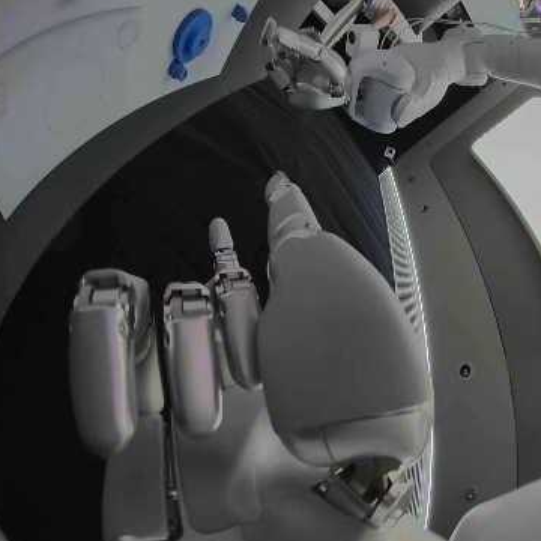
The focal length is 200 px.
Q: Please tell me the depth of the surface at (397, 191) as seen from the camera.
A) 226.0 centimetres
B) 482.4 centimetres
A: A
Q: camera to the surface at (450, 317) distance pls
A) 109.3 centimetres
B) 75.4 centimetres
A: A
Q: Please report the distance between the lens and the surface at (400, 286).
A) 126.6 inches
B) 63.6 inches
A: B
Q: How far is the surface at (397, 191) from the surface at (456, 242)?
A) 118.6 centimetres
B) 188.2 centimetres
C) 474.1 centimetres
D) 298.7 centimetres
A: A
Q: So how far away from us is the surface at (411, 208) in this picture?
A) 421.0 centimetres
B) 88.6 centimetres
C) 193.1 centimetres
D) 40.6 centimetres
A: C
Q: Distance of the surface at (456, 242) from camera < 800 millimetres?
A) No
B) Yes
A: A
